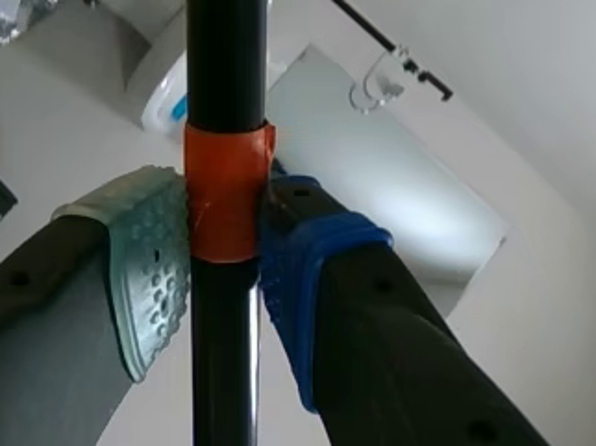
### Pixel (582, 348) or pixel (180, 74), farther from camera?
Pixel (582, 348)

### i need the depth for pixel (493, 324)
About 2.41 metres

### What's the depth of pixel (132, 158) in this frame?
About 2.16 metres

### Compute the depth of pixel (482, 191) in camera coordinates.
About 2.43 metres

